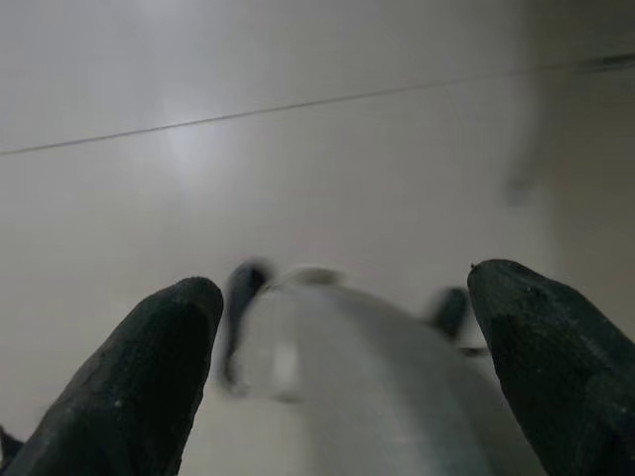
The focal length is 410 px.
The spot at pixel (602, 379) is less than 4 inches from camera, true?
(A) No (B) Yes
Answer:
(B)
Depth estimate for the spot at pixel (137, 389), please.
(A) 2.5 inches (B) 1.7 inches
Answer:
(A)
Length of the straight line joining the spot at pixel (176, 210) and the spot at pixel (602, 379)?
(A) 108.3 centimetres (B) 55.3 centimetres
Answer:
(B)
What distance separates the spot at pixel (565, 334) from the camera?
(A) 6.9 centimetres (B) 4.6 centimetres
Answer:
(A)
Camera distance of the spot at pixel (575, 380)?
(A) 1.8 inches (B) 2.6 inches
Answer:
(B)
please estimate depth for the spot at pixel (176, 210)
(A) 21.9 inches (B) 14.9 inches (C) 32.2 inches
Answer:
(A)
